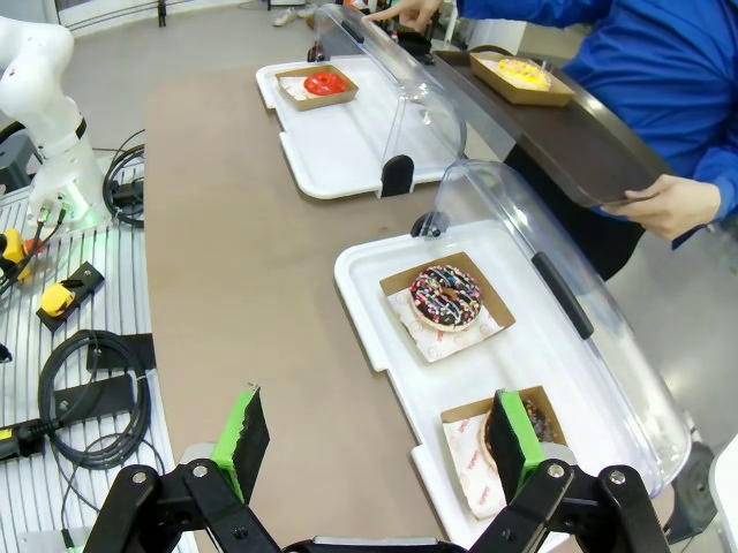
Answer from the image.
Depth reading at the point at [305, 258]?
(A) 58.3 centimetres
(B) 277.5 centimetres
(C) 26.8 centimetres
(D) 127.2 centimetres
A
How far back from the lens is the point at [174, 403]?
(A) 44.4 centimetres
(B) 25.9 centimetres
A
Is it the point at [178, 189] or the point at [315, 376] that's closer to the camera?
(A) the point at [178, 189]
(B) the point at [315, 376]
B
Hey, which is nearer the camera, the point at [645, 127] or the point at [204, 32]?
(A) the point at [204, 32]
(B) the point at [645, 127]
B
